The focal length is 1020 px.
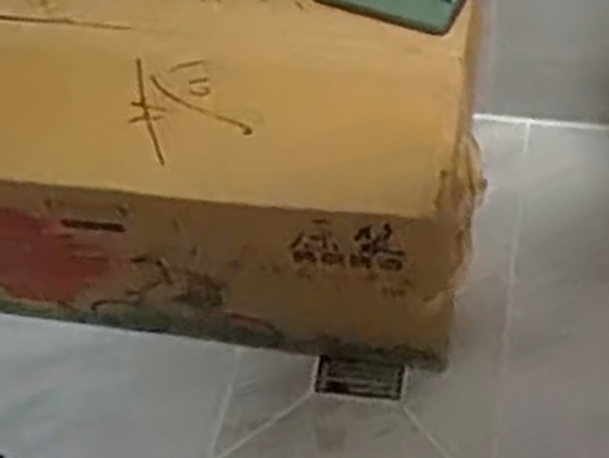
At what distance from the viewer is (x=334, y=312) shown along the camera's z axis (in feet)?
3.426

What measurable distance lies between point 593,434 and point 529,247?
0.223 metres

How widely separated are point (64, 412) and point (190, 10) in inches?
17.28

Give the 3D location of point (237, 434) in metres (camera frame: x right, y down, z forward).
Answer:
(-0.070, 0.217, 1.100)

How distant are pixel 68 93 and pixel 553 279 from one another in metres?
0.564

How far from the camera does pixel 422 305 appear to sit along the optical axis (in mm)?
995

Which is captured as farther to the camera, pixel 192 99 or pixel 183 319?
pixel 183 319

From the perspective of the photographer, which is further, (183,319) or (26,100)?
(183,319)

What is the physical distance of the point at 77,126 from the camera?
3.140 feet

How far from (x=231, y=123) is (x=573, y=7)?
0.432 metres

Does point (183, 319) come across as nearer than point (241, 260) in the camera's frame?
No

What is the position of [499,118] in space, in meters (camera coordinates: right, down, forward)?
(0.247, -0.140, 1.276)

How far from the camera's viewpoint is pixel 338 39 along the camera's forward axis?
0.988m

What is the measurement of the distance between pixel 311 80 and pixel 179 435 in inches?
15.86

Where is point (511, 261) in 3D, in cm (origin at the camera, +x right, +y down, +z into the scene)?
(23.7, 3.8, 116.0)

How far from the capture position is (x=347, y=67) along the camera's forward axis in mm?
968

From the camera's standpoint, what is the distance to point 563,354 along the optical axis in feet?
3.642

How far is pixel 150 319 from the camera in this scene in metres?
1.154

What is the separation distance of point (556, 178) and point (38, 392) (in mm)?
639

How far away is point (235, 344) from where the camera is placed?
1161 mm

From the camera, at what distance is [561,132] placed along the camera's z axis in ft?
4.087
